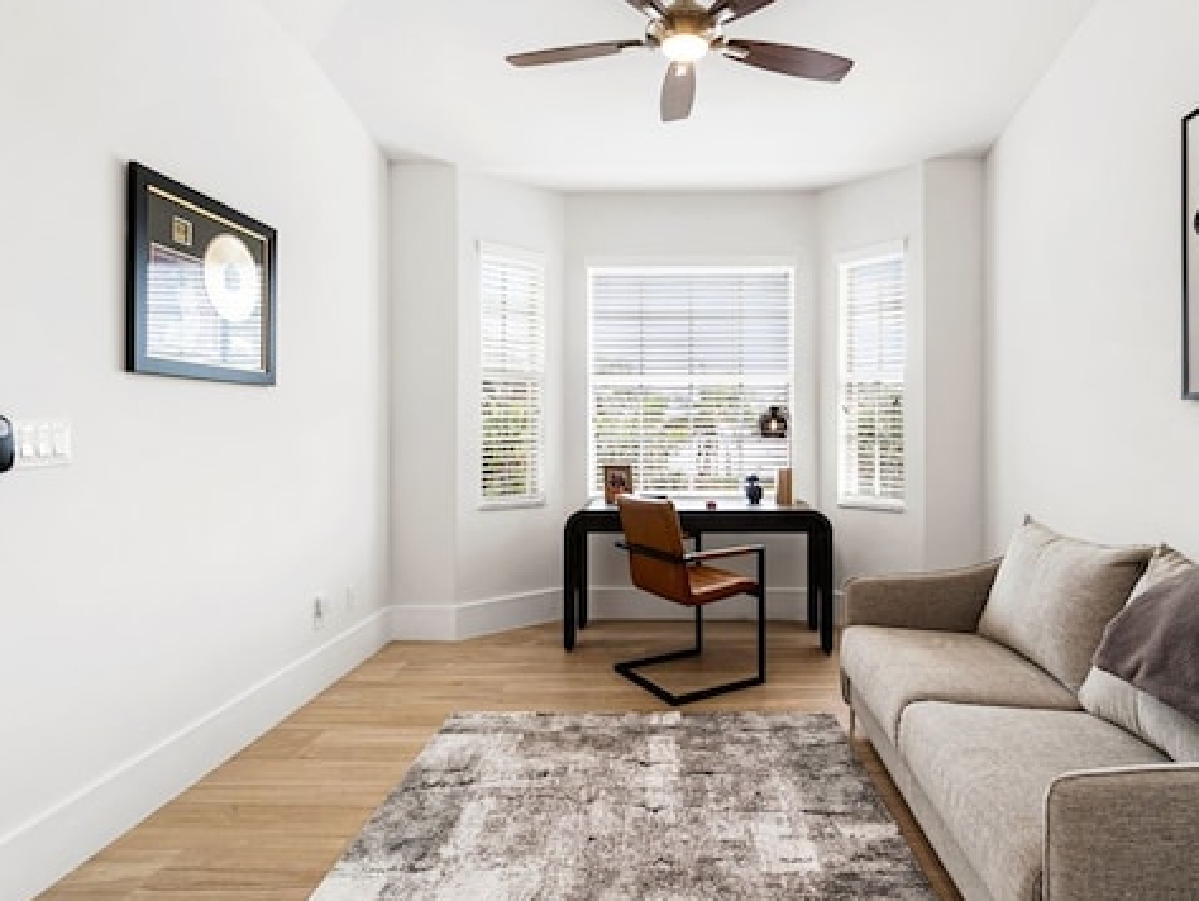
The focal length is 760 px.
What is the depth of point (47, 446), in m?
1.961
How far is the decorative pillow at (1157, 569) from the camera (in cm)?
210.7
